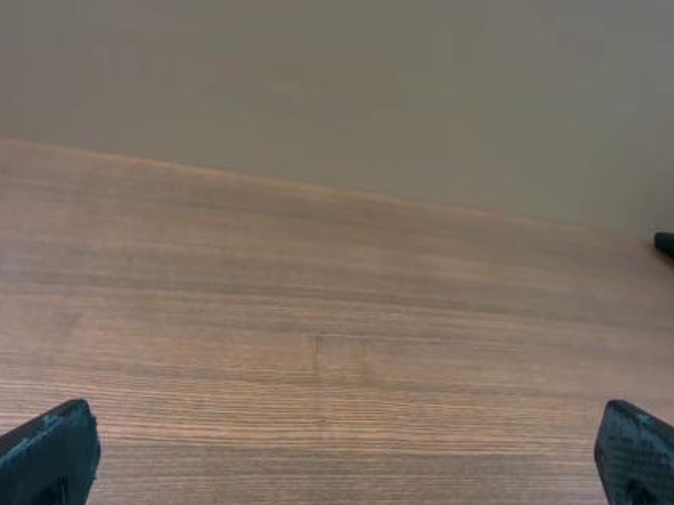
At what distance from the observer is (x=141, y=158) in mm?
585

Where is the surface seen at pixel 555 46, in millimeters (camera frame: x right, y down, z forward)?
(246, -232, 569)

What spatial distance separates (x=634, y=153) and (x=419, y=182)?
0.289 meters

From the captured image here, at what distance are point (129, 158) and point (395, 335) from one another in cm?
36.6

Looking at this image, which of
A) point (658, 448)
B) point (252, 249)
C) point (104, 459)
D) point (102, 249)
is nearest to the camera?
point (658, 448)

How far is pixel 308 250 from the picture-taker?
492 mm

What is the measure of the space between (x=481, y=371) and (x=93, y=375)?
271mm

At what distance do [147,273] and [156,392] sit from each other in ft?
0.411

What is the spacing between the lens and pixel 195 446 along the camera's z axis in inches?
11.32

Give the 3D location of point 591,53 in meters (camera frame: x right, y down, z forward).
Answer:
(0.292, -0.229, 0.578)

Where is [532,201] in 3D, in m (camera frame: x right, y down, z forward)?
(0.262, -0.068, 0.684)

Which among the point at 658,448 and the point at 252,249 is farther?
the point at 252,249

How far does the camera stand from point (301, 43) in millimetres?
539

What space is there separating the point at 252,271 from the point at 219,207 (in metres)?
0.115

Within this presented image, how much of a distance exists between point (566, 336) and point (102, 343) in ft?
1.252

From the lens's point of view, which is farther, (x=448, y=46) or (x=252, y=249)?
(x=448, y=46)

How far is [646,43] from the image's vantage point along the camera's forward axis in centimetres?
57.8

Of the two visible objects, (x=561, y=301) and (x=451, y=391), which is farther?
(x=561, y=301)

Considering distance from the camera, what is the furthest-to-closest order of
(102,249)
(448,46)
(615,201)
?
1. (615,201)
2. (448,46)
3. (102,249)

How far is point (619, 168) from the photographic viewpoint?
2.192 feet

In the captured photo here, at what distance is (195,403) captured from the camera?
0.312 m

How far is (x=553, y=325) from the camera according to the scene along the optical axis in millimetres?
476

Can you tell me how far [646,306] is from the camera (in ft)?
1.801
